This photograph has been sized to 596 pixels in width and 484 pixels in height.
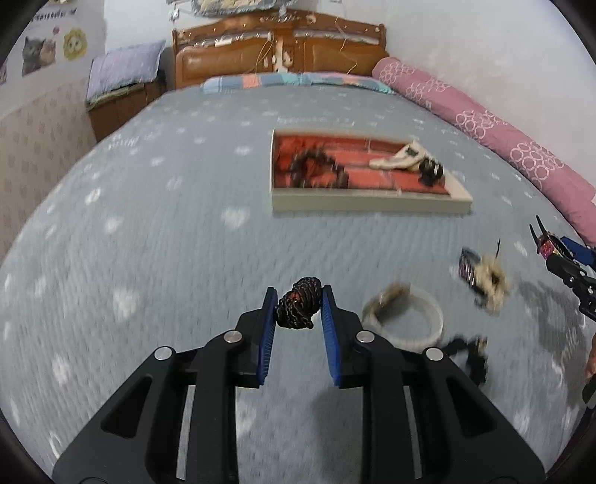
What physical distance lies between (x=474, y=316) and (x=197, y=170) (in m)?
0.472

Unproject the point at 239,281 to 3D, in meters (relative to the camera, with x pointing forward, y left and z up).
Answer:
(0.222, 0.058, -0.044)

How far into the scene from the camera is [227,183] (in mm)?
348

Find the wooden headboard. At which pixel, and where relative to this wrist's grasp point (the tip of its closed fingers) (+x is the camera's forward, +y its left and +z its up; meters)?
(279, 48), offset (1.185, 0.140, 1.470)

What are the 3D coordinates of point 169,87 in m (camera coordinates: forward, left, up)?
(1.339, 1.024, 1.193)

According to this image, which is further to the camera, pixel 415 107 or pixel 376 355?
pixel 415 107

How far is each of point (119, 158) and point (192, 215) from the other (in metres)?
0.407

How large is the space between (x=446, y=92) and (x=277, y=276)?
1.416 m

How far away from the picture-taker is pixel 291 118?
0.625 metres

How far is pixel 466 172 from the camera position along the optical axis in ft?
1.437

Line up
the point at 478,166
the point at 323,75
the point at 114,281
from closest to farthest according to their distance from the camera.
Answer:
the point at 114,281 → the point at 478,166 → the point at 323,75

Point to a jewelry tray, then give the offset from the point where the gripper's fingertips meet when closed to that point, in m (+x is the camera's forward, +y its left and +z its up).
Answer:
[367, 204], offset (0.163, -0.092, 0.077)

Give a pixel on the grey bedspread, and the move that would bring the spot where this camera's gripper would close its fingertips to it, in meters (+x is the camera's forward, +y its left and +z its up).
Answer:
(167, 242), offset (0.121, 0.160, 0.028)

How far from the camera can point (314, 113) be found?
2.211ft

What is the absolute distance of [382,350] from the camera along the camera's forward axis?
0.063m

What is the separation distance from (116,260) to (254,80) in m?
1.356

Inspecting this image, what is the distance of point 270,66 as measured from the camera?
1.379 metres

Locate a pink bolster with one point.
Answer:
[484,123]

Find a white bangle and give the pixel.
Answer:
(406,316)

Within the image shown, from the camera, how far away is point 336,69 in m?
1.437

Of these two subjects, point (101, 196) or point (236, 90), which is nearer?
point (101, 196)

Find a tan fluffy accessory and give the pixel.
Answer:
[488, 279]

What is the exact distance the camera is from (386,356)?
6.0 cm
